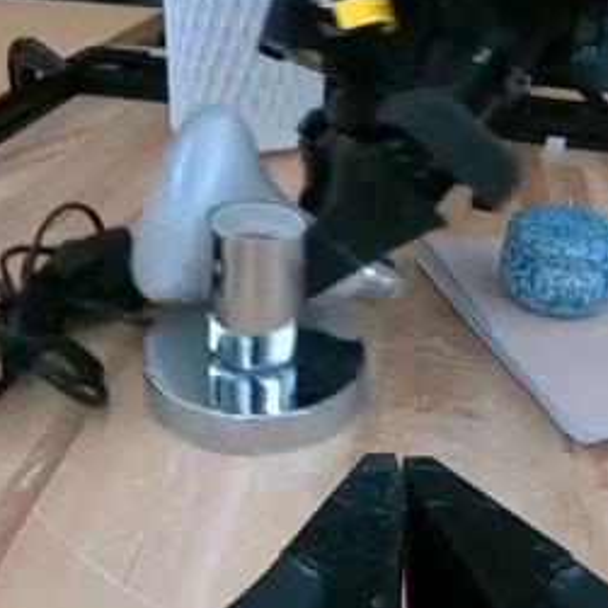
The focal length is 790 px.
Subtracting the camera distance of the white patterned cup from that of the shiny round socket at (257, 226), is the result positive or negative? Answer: Negative
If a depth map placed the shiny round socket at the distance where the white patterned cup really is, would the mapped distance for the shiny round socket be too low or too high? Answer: Too high
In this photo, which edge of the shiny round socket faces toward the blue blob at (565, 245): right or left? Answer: Right
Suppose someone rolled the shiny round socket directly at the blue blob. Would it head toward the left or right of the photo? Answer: Right
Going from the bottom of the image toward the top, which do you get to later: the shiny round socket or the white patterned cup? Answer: The white patterned cup
